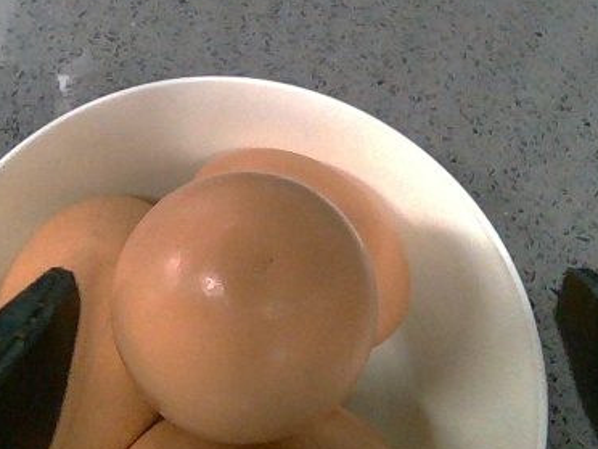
Toward which side of the frame must the white bowl near (452, 391) be moved to get to the egg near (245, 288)? Choose left or right.
A: right B: left
-> B
Tell me whether the white bowl near (452, 391) has to head closer to the camera or farther from the camera to reach the egg.
A: farther B: closer
-> B
For moving the egg to the white bowl near (452, 391), state the direction in the image: up or down.
A: up B: down
-> B
Can you confirm whether the egg is wider than 20 mm?
A: No B: Yes
-> B
